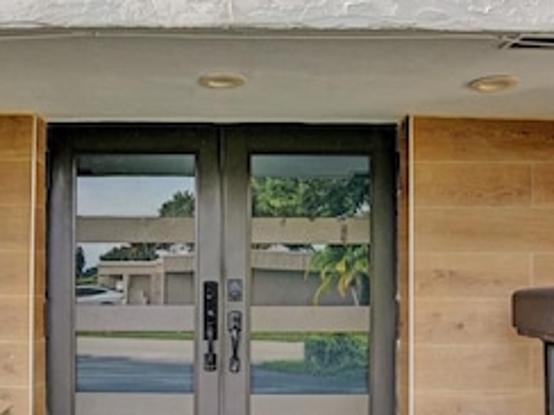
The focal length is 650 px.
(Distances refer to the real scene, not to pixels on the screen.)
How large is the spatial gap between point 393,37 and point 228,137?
151 cm

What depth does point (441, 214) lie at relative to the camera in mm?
3813

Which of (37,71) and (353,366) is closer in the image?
(37,71)

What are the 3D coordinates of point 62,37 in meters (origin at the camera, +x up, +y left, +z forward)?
(0.67, 0.87, 2.65)

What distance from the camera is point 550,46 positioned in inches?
114

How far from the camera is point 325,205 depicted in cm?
410

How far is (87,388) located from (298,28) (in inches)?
98.1

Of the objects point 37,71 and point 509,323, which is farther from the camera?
point 509,323

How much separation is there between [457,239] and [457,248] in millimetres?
51

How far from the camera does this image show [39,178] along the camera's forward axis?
3694 mm

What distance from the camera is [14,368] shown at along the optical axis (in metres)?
3.46

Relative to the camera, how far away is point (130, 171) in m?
3.99

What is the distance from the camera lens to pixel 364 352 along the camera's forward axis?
4.00 m

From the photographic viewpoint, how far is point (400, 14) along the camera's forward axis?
2622 mm

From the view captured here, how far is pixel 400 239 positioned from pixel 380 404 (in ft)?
3.34

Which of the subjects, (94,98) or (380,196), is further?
(380,196)

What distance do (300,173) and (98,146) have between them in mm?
1247

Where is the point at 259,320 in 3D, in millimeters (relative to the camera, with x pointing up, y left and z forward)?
(-707, 113, 3923)

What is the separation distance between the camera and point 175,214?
157 inches

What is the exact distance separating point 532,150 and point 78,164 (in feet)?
8.69

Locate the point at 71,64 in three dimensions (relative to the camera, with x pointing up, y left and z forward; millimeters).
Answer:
(627, 929, 2932)
